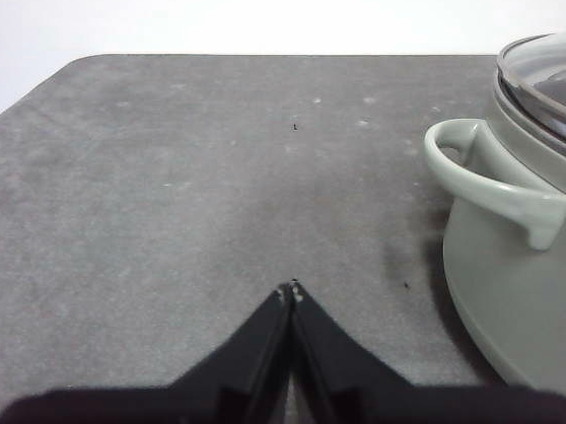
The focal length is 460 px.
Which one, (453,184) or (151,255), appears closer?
(453,184)

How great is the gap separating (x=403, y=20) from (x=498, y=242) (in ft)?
1.98

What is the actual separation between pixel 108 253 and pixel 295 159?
0.20m

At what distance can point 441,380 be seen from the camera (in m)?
0.25

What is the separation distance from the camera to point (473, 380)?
24.7 cm

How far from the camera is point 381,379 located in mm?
80

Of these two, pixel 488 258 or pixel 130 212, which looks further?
pixel 130 212

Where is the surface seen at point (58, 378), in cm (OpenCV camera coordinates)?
(-11.9, 8.9, 24.9)

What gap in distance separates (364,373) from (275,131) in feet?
1.44

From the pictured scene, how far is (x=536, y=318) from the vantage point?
20.0 centimetres

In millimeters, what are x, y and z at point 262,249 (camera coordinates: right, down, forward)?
(-15, 27, 337)

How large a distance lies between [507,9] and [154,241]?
2.190ft

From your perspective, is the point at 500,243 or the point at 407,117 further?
the point at 407,117

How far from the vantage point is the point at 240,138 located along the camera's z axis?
1.609 feet

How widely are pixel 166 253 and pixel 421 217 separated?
0.20m

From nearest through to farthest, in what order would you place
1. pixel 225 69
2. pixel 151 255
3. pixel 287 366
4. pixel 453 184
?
1. pixel 287 366
2. pixel 453 184
3. pixel 151 255
4. pixel 225 69

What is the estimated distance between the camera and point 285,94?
59.6 centimetres

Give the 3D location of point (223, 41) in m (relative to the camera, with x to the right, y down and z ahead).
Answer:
(-0.096, -0.276, 0.743)

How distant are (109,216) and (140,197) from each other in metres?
0.03

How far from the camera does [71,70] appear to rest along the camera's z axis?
685 millimetres

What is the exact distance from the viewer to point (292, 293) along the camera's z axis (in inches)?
4.75

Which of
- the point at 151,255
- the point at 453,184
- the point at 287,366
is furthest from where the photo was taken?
the point at 151,255

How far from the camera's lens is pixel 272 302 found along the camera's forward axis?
115 mm
